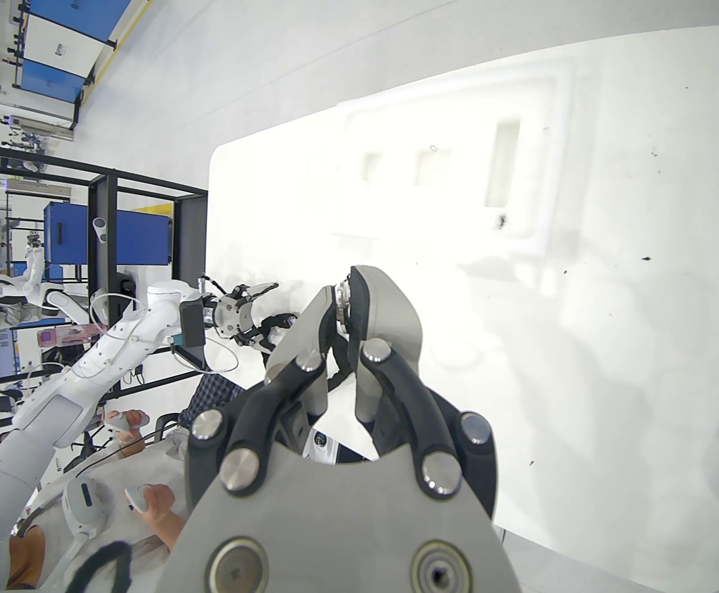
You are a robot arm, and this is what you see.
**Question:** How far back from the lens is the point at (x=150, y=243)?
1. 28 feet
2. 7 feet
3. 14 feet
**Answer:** 2.

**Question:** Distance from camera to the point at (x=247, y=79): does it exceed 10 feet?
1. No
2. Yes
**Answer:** 1.

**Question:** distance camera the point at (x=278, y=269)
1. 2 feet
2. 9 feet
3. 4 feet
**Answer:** 1.

